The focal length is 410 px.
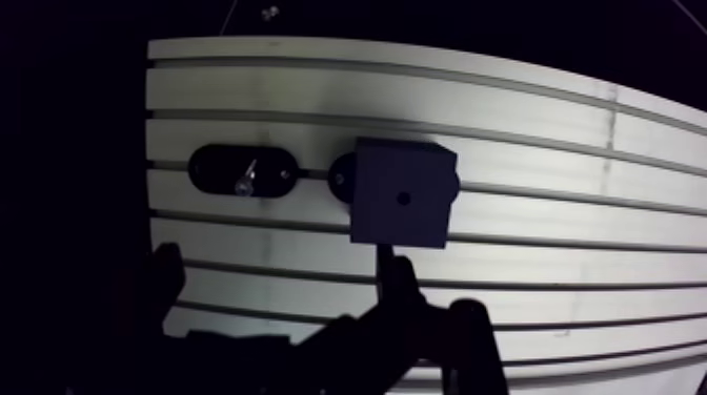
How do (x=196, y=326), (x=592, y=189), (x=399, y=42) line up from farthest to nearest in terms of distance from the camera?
(x=196, y=326)
(x=592, y=189)
(x=399, y=42)

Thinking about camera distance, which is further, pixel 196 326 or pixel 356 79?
pixel 196 326

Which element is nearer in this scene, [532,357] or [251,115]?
[251,115]

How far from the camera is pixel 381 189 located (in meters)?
0.30

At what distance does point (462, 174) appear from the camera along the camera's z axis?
0.36 metres

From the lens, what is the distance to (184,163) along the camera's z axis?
0.37 meters

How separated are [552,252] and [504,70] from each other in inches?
7.54

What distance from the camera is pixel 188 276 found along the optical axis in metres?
0.39

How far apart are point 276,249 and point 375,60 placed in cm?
19.9

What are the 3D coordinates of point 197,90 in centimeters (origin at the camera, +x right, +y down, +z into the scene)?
(-14.2, -11.0, 34.7)

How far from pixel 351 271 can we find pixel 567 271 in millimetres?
233

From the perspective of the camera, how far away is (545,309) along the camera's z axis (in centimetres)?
39.7

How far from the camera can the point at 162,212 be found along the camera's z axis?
1.262 feet

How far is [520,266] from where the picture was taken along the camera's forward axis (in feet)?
1.26

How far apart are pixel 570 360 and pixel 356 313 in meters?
0.28

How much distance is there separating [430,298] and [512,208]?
0.12m

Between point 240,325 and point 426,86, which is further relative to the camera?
point 240,325

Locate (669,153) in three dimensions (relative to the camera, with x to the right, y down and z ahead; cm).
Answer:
(36.5, -6.2, 34.9)

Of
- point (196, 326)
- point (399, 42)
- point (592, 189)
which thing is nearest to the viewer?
point (399, 42)

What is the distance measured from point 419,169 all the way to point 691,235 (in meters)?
0.40

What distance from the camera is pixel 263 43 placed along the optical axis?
0.34 m

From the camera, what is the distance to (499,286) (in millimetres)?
396

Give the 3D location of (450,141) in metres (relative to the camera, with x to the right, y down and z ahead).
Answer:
(0.092, -0.061, 0.355)
